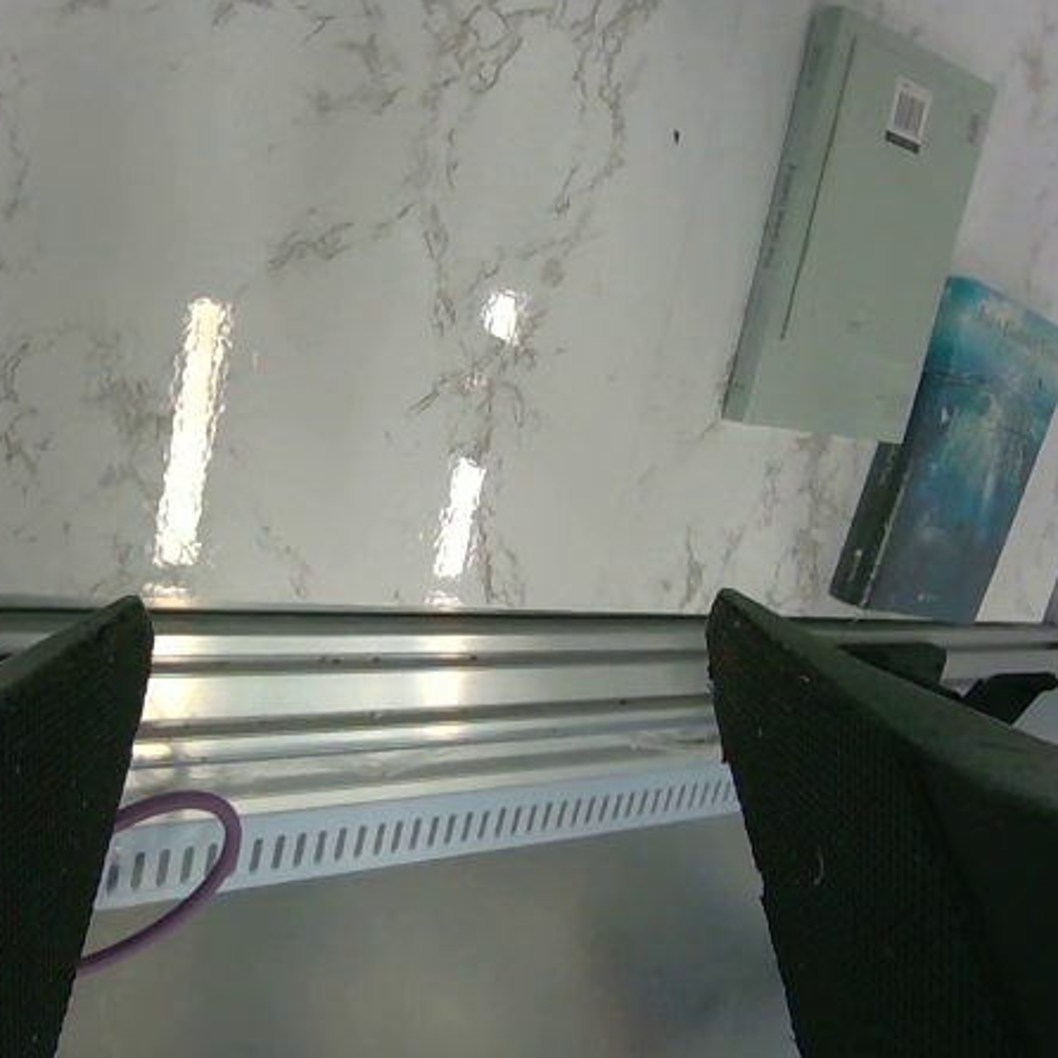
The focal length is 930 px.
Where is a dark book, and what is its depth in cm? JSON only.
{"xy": [945, 489], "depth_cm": 60.6}
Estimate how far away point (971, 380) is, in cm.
59.0
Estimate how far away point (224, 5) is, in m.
0.336
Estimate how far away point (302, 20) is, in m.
0.351
